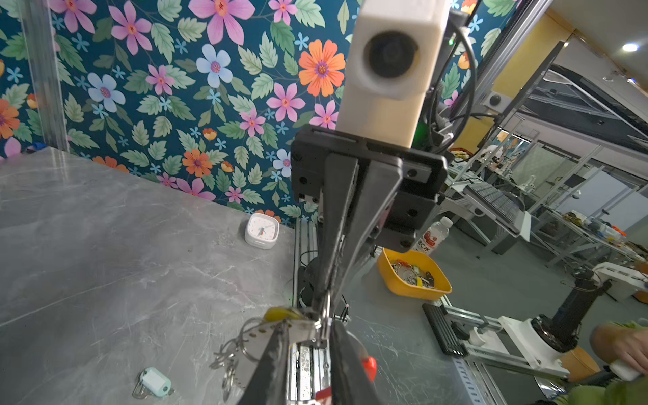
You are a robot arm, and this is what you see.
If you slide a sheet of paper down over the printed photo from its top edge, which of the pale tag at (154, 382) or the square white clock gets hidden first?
The square white clock.
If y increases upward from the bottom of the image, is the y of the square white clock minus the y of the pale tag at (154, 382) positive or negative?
Positive.
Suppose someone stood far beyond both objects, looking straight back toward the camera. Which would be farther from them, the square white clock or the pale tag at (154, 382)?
The pale tag.
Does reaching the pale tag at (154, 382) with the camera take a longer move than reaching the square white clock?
No.
